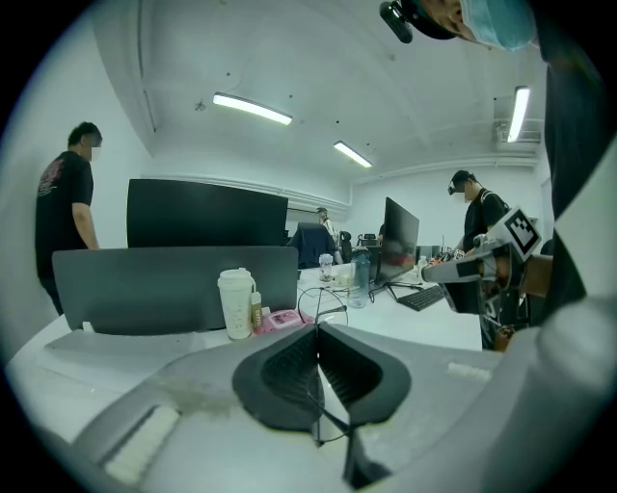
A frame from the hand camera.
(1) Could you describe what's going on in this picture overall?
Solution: This is a wide, fisheye view of a bright white office or lab with several people standing around. A pair of dark gripper jaws is in front, above a white desk with screens, drink containers and cables. Long ceiling lights shine overhead.
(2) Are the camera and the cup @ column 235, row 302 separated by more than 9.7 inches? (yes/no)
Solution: yes
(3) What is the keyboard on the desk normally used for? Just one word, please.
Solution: Typing
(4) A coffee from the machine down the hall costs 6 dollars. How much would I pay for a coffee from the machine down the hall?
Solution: A coffee from that machine costs 6 dollars.
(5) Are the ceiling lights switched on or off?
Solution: Switched on
